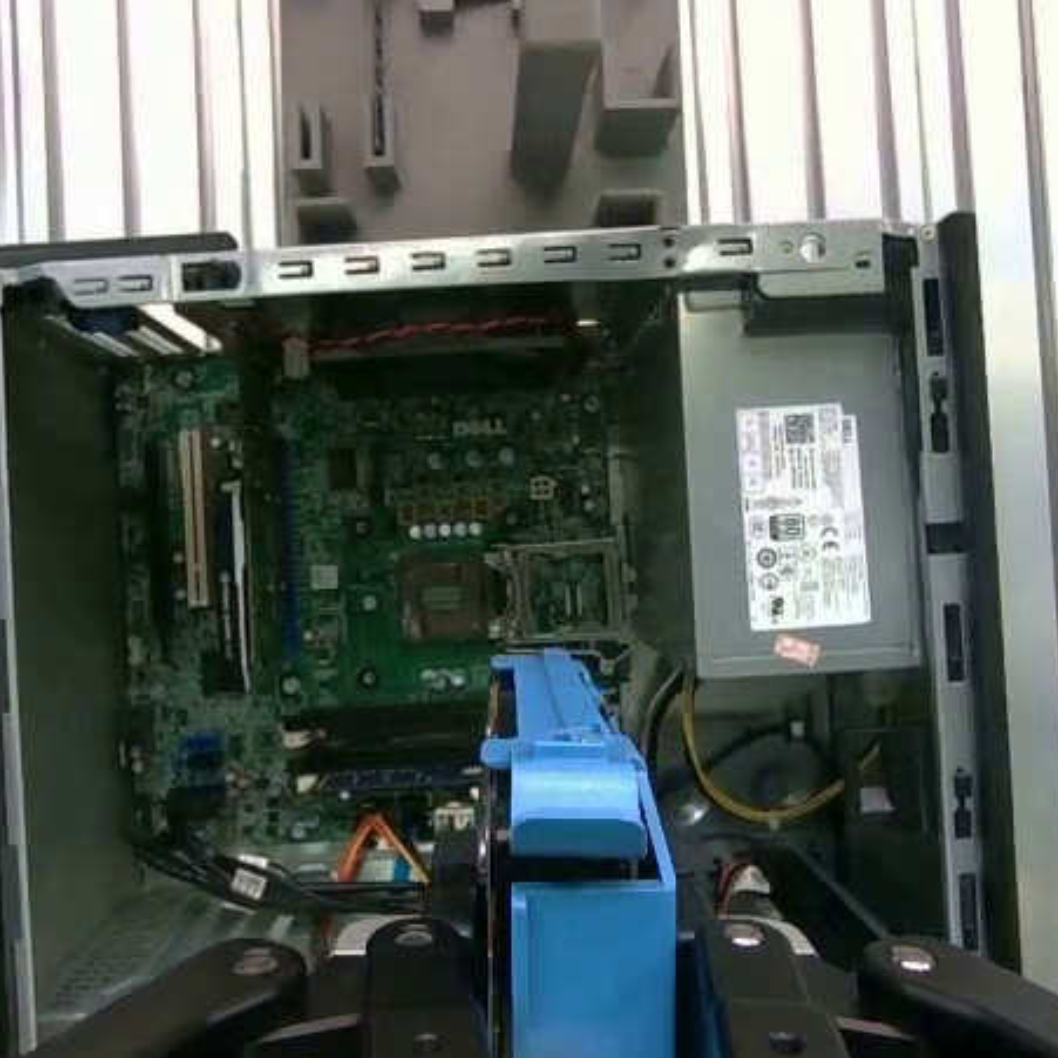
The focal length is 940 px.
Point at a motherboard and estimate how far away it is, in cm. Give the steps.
Position in the image: (336, 543)
Edges: (126, 602), (628, 591)
Size in the image = √((628 − 126)² + (602 − 591)²) = 502 px
True size ≈ 24.6 cm
Distance from the camera = focal length × true size ÷ size in the image = 940 × 24.6 ÷ 502 = 46.1 cm
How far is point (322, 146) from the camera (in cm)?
46.0
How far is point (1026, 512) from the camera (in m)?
0.489
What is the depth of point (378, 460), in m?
0.464
